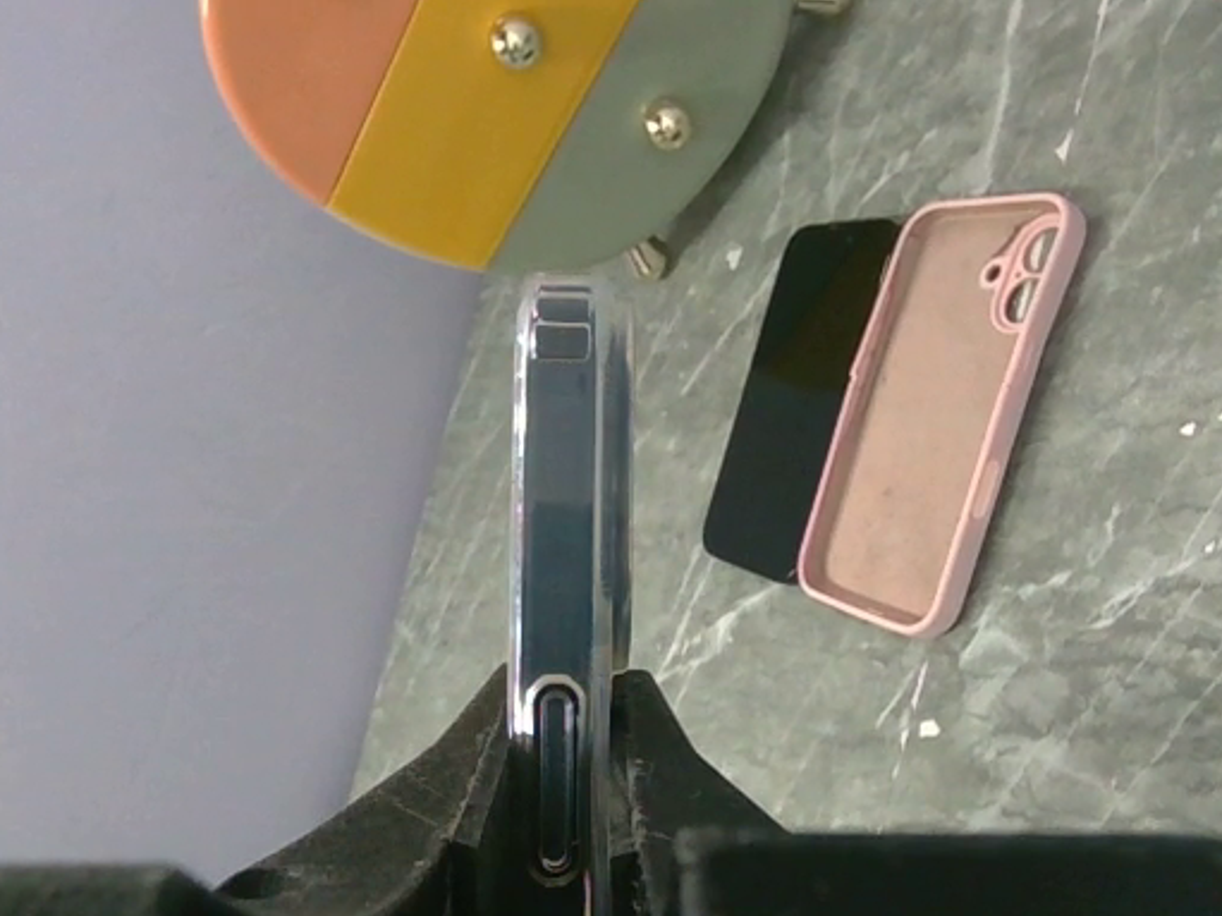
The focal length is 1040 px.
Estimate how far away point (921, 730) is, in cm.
34.6
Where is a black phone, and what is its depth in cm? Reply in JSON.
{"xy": [835, 252], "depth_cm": 42.3}
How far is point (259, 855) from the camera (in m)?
0.79
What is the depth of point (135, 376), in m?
0.69
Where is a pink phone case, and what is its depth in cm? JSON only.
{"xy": [984, 261], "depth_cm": 36.1}
